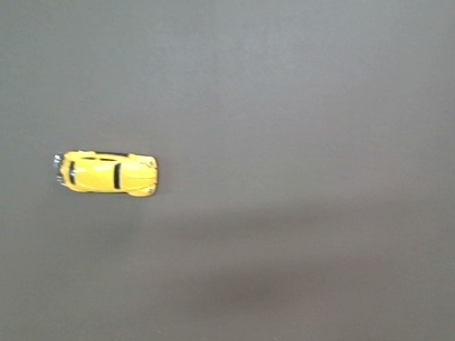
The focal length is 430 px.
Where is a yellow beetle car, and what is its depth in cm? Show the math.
Position in the image: (84, 170)
Edges: (56, 170), (157, 176)
Apparent size = √((157 - 56)² + (176 - 170)²) = 101 px
Physical size ≈ 11.5 cm
Depth = focal length × physical size / apparent size = 430 × 11.5 / 101 = 49.0 cm
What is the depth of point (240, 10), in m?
0.473
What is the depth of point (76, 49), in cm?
47.4
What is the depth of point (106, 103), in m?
0.488
